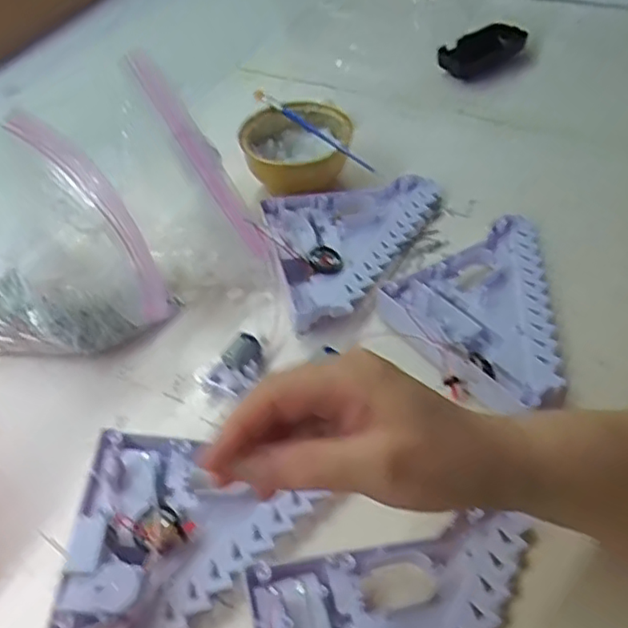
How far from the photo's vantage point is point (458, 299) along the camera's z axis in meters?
0.46

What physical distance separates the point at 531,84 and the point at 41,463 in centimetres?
80.5

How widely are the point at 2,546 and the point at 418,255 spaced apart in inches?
13.99

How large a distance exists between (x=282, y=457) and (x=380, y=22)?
25.41 inches

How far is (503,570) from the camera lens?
1.086 feet

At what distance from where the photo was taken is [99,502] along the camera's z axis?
1.174ft

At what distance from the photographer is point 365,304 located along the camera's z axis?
0.48m

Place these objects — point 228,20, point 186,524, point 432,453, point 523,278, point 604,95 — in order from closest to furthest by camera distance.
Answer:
point 432,453, point 186,524, point 523,278, point 604,95, point 228,20

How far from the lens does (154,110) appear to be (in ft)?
1.55

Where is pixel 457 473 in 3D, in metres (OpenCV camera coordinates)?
(0.058, 0.064, 0.251)

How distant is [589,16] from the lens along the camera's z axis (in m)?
0.65

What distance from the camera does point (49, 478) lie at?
40.0cm

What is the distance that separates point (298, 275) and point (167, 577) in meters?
0.24

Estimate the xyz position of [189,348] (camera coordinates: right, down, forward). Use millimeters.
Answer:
(-93, 25, 465)

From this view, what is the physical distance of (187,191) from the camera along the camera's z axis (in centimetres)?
49.1

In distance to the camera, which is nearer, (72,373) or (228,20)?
(72,373)

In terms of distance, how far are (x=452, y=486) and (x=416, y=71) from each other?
23.31 inches

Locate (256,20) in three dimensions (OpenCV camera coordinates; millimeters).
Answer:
(-74, -378, 806)

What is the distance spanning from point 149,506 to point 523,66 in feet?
2.12

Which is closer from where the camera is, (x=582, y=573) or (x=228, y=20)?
(x=582, y=573)

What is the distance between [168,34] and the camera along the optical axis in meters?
0.82

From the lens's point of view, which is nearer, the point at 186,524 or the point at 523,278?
the point at 186,524

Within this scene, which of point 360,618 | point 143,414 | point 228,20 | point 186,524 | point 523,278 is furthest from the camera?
point 228,20
